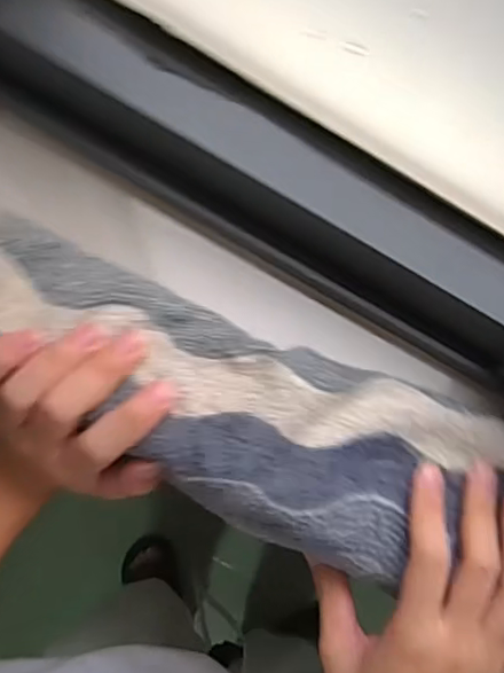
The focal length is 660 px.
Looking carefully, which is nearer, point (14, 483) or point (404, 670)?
point (404, 670)

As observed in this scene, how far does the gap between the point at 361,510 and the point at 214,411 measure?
0.292 feet

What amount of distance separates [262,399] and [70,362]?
92mm

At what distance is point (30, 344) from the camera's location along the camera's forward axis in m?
0.327

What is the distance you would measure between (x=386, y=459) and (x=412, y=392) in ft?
0.121

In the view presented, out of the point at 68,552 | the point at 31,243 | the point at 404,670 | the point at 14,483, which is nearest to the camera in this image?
the point at 404,670

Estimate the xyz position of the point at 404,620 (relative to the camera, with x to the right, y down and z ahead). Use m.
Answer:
(0.075, 0.139, 0.300)

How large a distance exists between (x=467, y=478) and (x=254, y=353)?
0.127 m

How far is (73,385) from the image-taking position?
316 mm

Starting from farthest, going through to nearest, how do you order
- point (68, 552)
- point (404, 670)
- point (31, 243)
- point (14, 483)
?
point (68, 552) > point (14, 483) > point (31, 243) > point (404, 670)

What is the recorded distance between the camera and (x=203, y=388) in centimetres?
32.6

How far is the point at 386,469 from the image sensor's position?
322 mm

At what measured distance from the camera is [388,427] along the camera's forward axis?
32.5 cm

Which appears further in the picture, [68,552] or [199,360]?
[68,552]

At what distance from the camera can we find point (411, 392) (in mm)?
330

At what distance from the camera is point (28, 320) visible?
1.074 ft

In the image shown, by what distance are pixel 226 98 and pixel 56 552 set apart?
1.323 meters

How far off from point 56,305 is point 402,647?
0.237 meters

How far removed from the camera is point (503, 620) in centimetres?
31.0

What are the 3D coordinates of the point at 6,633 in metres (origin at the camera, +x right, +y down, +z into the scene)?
(-0.523, 0.633, 1.364)

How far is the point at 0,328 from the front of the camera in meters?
0.324

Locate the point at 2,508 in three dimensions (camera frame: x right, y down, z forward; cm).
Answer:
(-14.8, 10.4, 39.4)
